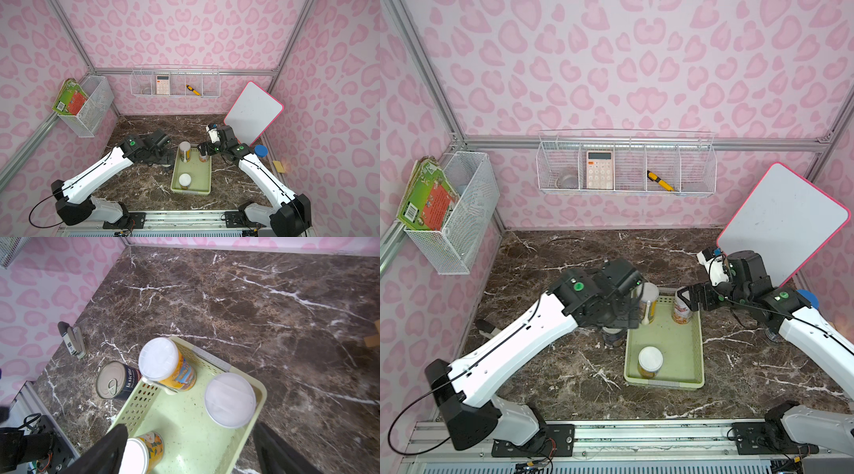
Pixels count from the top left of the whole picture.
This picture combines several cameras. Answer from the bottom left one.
can u tell if the red-labelled can at pixel column 112, row 381 is left or right of gripper
[A] left
[B] right
A
I need the approach-axis distance from the fingertips to the red-labelled can at pixel column 112, row 381.
[A] 0.16 m
[B] 0.25 m
[C] 0.10 m
A
